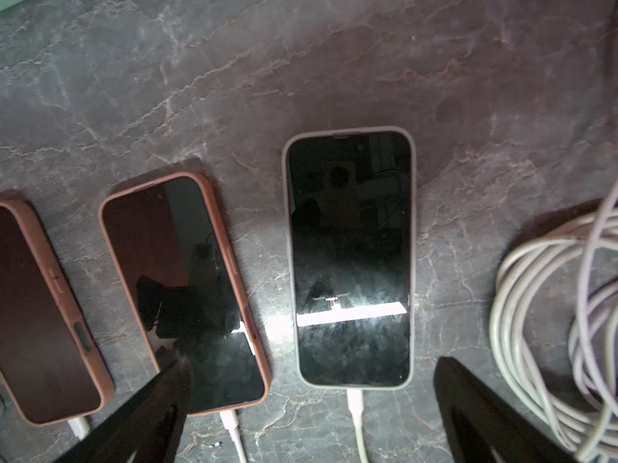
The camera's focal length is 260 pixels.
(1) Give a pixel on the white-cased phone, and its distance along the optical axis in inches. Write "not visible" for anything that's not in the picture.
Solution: <350, 257>, 6 inches
